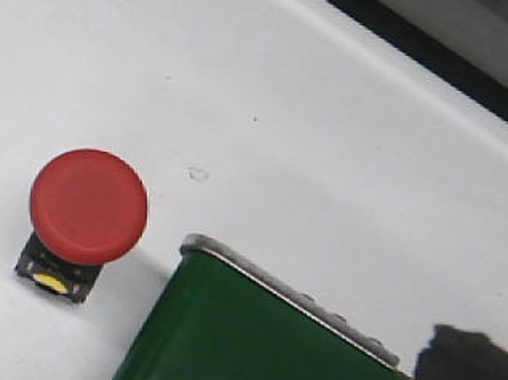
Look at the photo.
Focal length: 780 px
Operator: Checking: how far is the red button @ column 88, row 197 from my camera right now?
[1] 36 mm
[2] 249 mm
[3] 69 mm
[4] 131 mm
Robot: 2
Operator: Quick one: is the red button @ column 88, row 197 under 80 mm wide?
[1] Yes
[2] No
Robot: 1
